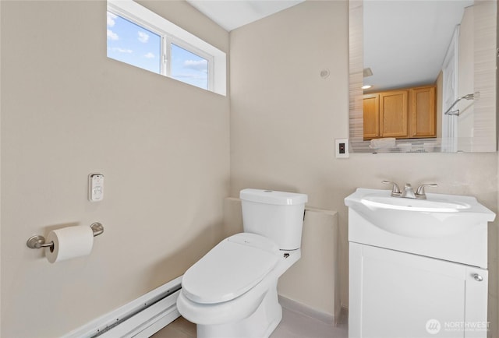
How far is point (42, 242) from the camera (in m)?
1.006
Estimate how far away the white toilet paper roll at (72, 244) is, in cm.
100.9
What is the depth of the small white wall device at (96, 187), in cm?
117.9
